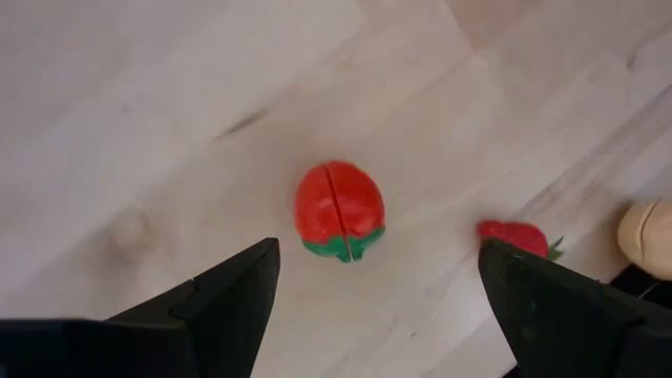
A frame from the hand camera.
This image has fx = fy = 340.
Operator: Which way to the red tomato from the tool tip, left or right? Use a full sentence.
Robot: For alignment with the red tomato, the direction of travel is left.
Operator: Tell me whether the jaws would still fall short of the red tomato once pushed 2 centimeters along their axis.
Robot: yes
